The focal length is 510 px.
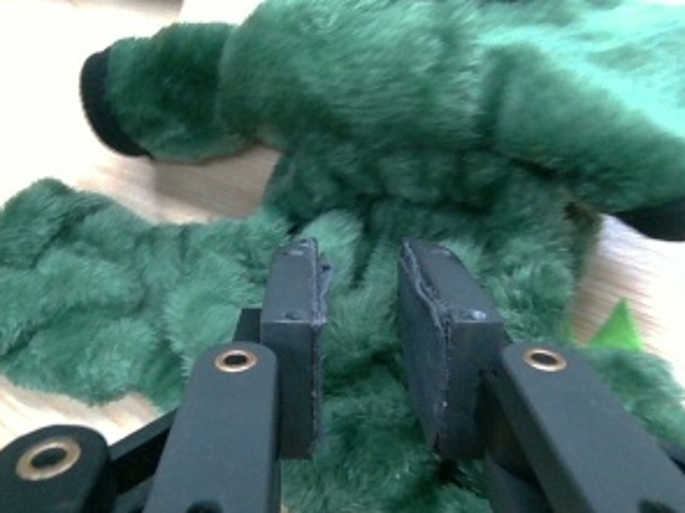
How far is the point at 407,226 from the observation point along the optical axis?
0.120m

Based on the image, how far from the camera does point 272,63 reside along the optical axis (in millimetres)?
109

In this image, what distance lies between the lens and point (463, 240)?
0.112 meters

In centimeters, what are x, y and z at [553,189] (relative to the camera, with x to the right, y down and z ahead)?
(4.3, -1.4, 10.4)

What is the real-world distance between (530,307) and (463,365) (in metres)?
0.028

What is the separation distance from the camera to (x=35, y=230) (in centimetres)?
12.9

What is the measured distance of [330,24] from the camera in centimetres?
11.1

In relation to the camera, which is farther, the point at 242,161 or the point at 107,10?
the point at 107,10

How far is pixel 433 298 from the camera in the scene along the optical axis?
0.082 metres

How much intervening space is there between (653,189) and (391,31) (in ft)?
0.221

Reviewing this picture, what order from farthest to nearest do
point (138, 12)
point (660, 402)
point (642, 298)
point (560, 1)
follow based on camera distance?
point (138, 12) → point (642, 298) → point (560, 1) → point (660, 402)

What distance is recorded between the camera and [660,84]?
105mm

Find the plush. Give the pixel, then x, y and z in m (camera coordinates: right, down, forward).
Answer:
(479, 91), at (0.031, -0.038, 0.117)

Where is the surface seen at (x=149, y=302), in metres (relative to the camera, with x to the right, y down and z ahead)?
(-0.046, 0.011, 0.119)

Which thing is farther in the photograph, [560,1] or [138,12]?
[138,12]

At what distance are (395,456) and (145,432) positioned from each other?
0.042m

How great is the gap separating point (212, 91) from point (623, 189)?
0.107 metres

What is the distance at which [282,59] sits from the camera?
0.357 ft
